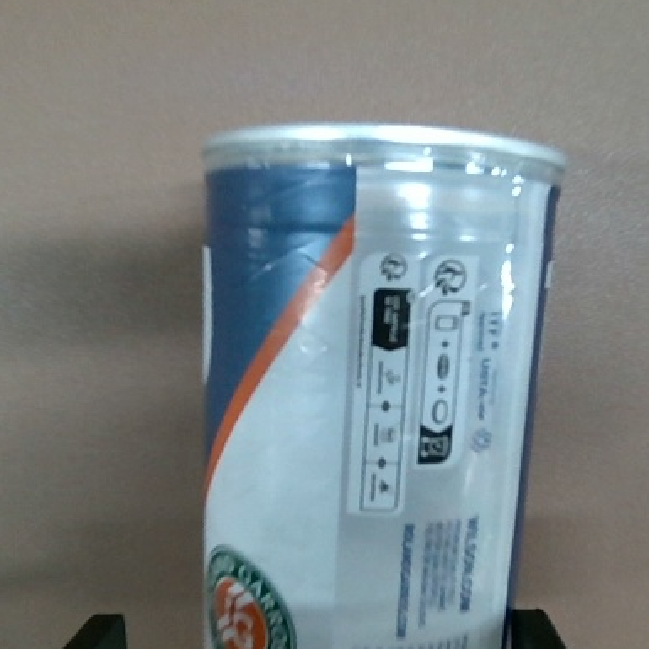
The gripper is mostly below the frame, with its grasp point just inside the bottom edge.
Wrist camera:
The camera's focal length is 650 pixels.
- Find the distance between the can at (368, 450) and the camera. Answer in m.
- From the look of it, the can at (368, 450) is 0.116 metres from the camera.
- Estimate the sideways and vertical offset of the can at (368, 450) from the gripper's line of sight. Answer in m.
- The horizontal and vertical correction to target the can at (368, 450) is 0.011 metres right and 0.053 metres up.
